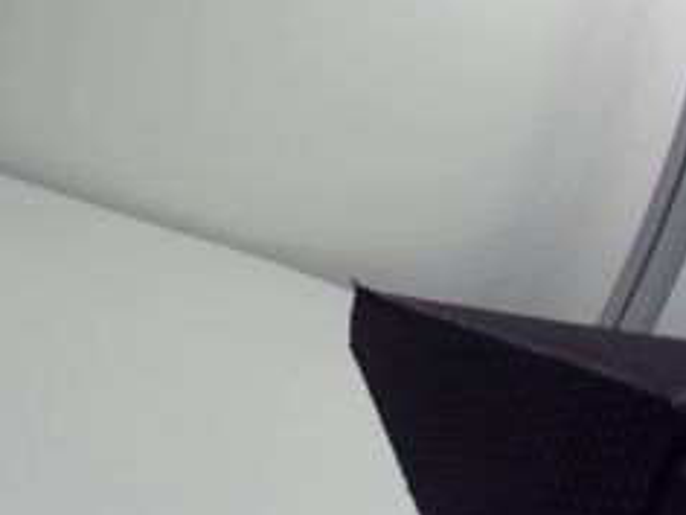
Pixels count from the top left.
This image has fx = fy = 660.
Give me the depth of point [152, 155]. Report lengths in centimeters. 76 centimeters.
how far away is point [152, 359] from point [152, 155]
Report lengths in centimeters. 35 centimeters.
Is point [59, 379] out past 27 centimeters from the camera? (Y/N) Y.
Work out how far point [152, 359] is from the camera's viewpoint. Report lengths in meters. 0.48 meters.
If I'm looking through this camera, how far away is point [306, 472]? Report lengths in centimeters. 43 centimeters.
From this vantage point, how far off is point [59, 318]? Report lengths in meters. 0.47 meters.
